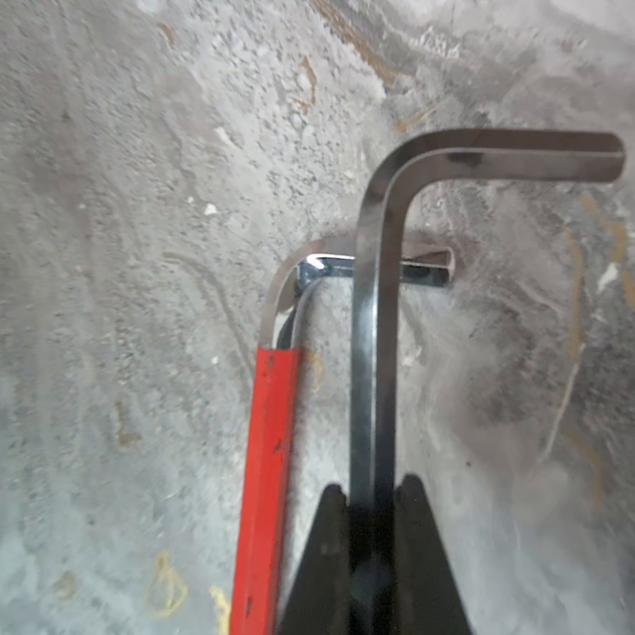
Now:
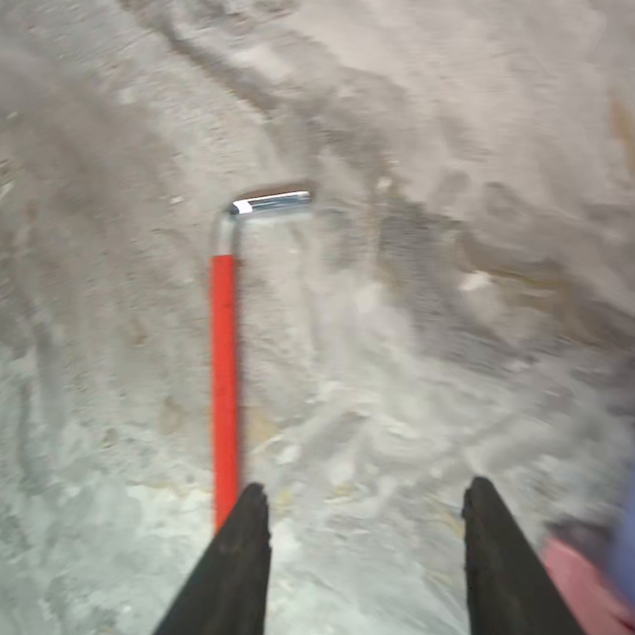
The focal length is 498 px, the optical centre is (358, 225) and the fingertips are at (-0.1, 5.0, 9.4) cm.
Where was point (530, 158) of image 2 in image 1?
out of view
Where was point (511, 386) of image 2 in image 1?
out of view
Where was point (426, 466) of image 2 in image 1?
out of view
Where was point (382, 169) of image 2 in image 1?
[608, 245]
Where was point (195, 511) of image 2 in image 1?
out of view
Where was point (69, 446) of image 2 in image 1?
[6, 576]
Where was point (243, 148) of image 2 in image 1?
[340, 139]
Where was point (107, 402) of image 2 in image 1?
[67, 527]
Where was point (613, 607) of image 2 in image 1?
out of view
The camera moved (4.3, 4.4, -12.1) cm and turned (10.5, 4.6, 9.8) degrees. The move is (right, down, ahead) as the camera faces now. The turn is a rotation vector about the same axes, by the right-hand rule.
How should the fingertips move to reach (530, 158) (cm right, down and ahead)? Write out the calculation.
Match in image 1: out of view, so can't triangulate
Depth by eye ≈ 23.7 cm
Right of the camera ≈ 8.2 cm
Down from the camera ≈ -3.0 cm
Offset = (right, down, depth) - fingertips = (8.2, -3.0, 23.7) - (-0.1, 5.0, 9.4) = (8.3, -8.0, 14.3) cm
Between the fingers? no
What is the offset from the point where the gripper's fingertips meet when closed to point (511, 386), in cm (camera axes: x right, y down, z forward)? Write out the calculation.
Match in image 1: out of view, so can't triangulate
Depth by eye ≈ 21.5 cm
Right of the camera ≈ 6.6 cm
Down from the camera ≈ 6.5 cm
Offset = (right, down, depth) - fingertips = (6.6, 6.5, 21.5) - (-0.1, 5.0, 9.4) = (6.7, 1.5, 12.1) cm
Between the fingers? no
